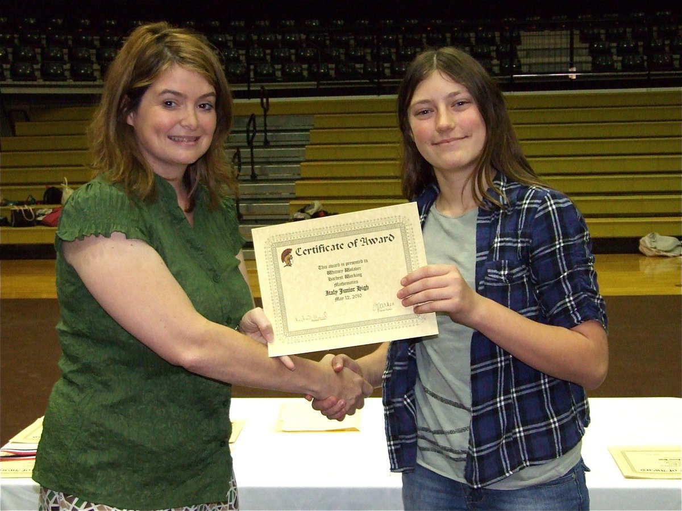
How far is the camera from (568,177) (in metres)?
10.0

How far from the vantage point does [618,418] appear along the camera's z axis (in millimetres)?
2133

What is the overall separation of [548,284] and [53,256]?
356 inches

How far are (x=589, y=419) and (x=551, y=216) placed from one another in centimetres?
44

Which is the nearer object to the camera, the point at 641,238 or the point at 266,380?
the point at 266,380

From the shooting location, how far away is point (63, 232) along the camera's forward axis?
1376 mm

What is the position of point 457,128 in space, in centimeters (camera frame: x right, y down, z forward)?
(23, -26, 146)

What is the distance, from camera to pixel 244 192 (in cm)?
1059

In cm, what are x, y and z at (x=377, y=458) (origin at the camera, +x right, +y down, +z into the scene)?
(9, 53, 188)

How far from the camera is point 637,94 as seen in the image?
36.8ft

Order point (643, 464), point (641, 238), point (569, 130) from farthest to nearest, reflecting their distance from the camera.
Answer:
1. point (569, 130)
2. point (641, 238)
3. point (643, 464)

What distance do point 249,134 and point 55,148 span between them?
3189 millimetres

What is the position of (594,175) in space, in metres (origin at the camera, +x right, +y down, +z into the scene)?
(3.55, -1.12, 10.20)

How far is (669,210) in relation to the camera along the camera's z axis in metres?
9.45

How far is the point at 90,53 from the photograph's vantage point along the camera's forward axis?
39.9 feet

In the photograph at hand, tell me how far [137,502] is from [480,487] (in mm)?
671

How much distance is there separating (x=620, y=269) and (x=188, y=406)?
7.16m

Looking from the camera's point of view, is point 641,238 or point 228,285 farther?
point 641,238

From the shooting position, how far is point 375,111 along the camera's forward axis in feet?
37.9

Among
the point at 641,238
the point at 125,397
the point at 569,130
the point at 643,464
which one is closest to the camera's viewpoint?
the point at 125,397

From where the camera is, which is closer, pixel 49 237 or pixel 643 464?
pixel 643 464

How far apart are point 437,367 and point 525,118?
10.2 m

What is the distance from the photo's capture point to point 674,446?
74.8 inches
